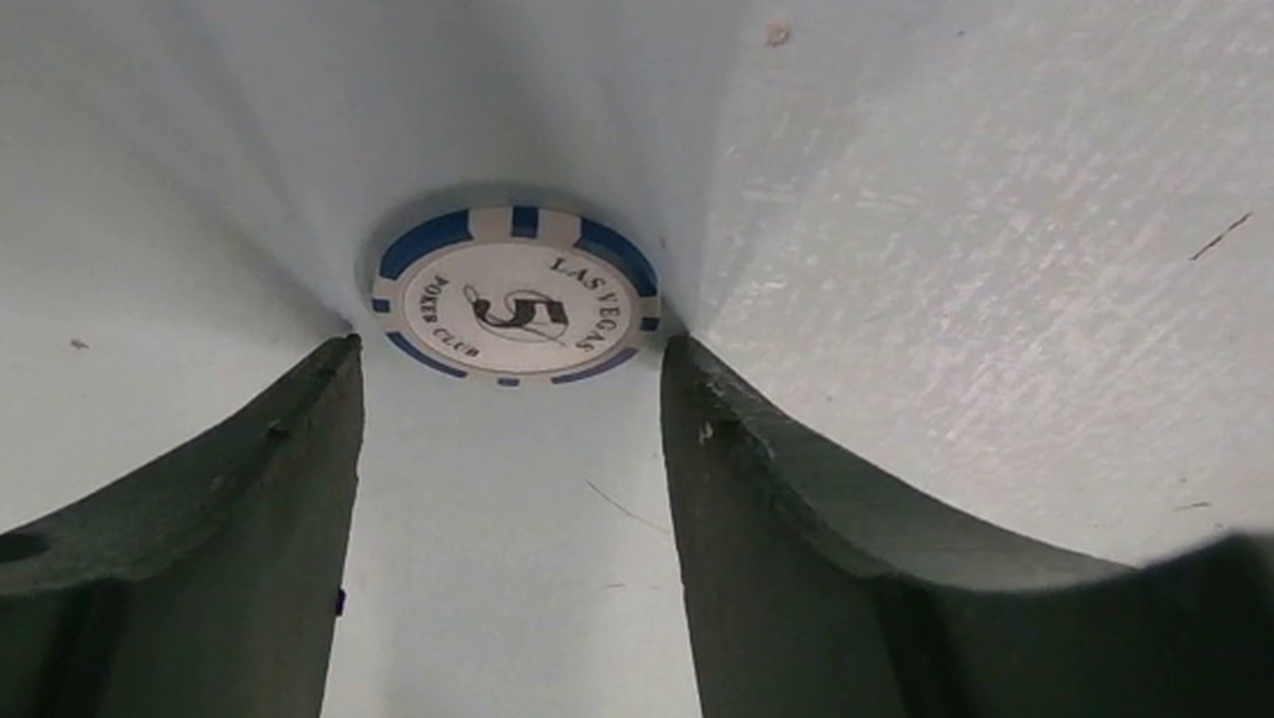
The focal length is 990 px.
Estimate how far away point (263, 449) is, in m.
0.096
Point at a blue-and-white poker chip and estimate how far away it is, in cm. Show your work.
Position in the image: (513, 286)
Edges: (373, 295), (658, 295)
Size in the image = 658 - 373 = 285 px
Physical size ≈ 3.9 cm
Depth = focal length × physical size / size in the image = 990 × 3.9 / 285 = 13.5 cm
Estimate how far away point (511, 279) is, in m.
0.130
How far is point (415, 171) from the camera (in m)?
0.119
